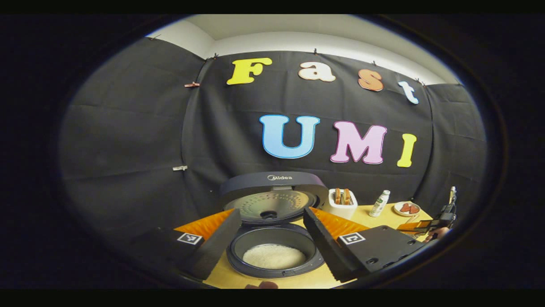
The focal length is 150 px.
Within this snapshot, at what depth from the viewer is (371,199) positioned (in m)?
0.74

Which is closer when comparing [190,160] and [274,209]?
[274,209]

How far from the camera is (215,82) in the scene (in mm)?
798

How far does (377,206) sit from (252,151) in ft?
2.58

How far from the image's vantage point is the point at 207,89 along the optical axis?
81.1cm

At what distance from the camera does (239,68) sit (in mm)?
764

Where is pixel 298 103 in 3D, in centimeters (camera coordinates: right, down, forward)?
(14.4, -32.1, 75.3)

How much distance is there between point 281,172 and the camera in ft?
0.81

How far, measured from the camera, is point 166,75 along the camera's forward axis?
22.25 inches

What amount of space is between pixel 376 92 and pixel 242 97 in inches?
33.69

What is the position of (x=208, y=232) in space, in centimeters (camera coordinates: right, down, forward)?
(-5.0, 7.0, 8.7)

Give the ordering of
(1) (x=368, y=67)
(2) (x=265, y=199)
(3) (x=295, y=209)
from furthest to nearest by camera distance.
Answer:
(1) (x=368, y=67), (3) (x=295, y=209), (2) (x=265, y=199)

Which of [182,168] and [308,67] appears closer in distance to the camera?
[308,67]

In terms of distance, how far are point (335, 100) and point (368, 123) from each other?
0.837ft

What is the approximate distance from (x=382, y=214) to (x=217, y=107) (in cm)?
124.0

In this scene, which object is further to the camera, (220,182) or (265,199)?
(220,182)

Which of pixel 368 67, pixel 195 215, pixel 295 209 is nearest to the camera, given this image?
pixel 295 209

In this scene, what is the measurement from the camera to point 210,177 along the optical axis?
2.921ft

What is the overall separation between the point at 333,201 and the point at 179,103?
109.3 cm

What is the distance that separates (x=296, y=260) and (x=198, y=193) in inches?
34.89

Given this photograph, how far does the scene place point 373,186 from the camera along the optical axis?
2.408 feet

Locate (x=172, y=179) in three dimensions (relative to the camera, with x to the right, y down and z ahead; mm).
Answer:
(-675, 201, 774)

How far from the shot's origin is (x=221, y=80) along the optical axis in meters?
0.79
